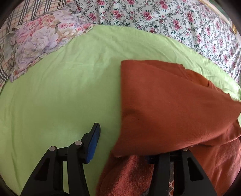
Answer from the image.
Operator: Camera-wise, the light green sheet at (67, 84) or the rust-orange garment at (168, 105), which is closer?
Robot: the rust-orange garment
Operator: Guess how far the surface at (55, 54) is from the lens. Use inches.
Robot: 10 in
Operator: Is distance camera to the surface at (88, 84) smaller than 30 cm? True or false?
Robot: true
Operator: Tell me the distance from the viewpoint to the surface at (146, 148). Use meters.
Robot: 0.07 m
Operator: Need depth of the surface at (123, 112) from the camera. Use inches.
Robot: 5 in
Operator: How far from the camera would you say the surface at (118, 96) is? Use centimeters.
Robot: 17 cm
